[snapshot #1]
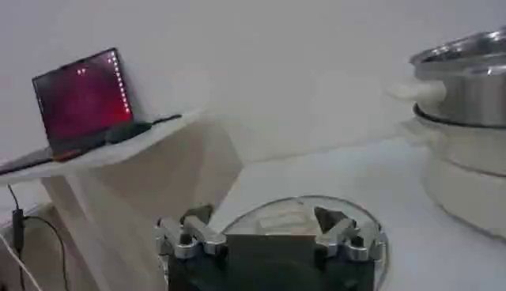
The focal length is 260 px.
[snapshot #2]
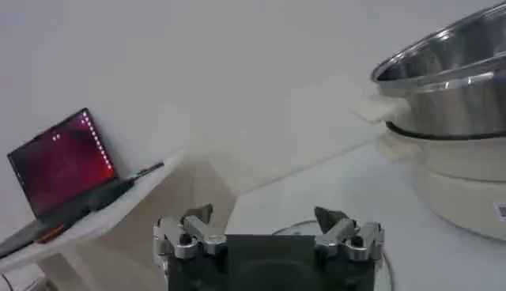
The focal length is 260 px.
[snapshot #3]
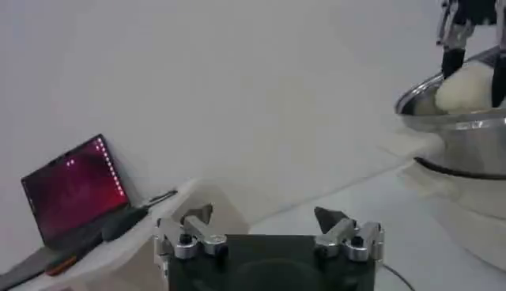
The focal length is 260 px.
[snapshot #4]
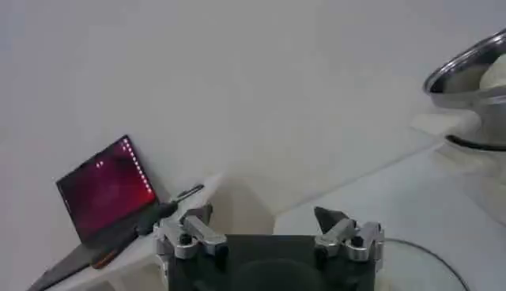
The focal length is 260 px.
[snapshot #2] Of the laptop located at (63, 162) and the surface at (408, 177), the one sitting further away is the laptop located at (63, 162).
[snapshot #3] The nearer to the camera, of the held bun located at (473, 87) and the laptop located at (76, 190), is the held bun.
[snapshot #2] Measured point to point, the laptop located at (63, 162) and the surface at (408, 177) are 40.2 inches apart.
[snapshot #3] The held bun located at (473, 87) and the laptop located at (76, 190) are 41.6 inches apart.
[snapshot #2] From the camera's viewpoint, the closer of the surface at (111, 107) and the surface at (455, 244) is the surface at (455, 244).
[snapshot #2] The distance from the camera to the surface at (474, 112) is 9.7 inches.
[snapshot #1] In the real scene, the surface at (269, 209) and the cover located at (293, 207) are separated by 2.1 inches, point to point.
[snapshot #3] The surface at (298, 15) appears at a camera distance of 25.2 inches.
